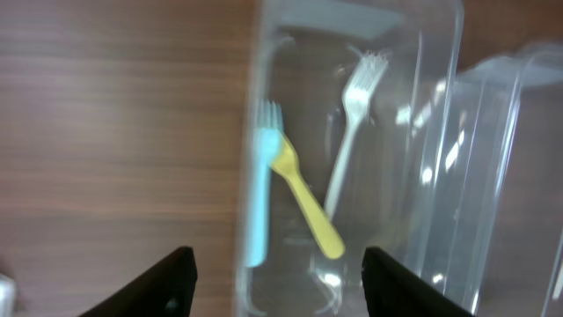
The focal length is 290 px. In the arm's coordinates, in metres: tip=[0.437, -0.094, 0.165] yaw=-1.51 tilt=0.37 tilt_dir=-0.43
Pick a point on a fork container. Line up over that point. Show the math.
Fork container: at (315, 33)
Going straight down, the gripper lands at: (247, 169)
Error right in the picture ≈ 0.063 m
Error up in the picture ≈ 0.126 m
Picture right, in the arm's axes = (cos(yaw), sin(yaw)) = (cos(-1.51), sin(-1.51)) = (0.061, -0.998)
Picture up, in the arm's axes = (-sin(yaw), cos(yaw)) = (0.998, 0.061)
Move = error right × picture right + error up × picture up = 0.063 × (0.061, -0.998) + 0.126 × (0.998, 0.061) = (0.130, -0.055) m
Goal = tip + move = (0.437, -0.094) + (0.130, -0.055) = (0.567, -0.149) m
Length of the move = √(0.130² + (-0.055)²) = 0.141 m
Lined up to begin with (within 0.02 m)? 0.141 ≥ 0.02, so no
